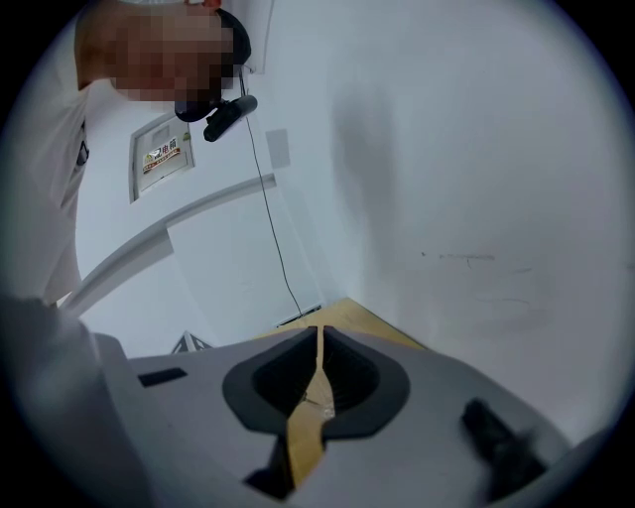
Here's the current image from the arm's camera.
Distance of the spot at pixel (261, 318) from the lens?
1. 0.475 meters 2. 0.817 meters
2.
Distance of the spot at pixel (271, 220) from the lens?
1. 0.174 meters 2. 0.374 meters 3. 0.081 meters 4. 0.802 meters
4.
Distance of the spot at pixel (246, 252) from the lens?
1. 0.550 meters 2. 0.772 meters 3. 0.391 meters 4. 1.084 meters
2.
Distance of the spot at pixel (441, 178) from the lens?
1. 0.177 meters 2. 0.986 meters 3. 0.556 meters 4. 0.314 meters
1.
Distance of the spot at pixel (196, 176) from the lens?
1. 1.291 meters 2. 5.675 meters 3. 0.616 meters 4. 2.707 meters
3.
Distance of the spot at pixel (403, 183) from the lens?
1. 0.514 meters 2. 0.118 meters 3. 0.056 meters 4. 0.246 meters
4.
